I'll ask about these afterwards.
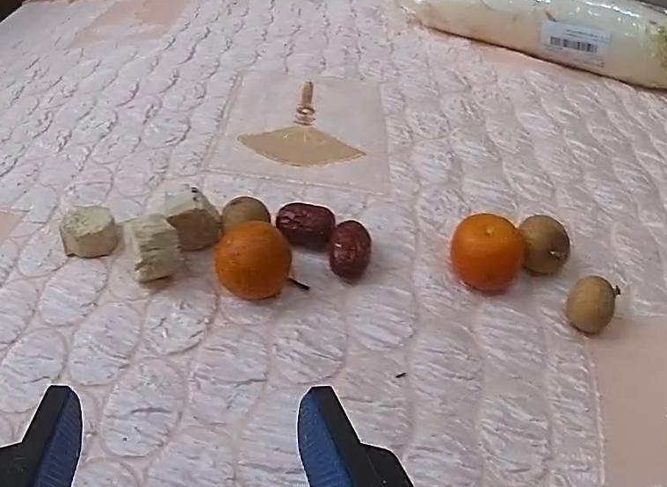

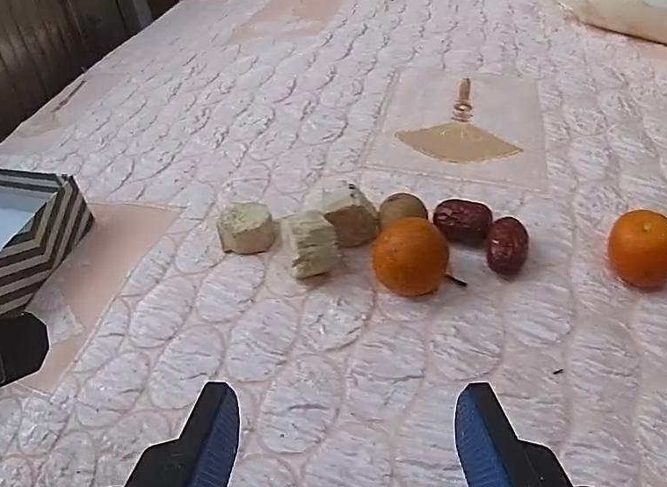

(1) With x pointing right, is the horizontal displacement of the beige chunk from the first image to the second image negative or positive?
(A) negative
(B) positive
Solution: B
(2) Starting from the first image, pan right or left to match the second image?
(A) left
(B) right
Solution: A
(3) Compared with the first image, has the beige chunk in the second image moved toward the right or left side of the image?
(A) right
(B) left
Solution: A
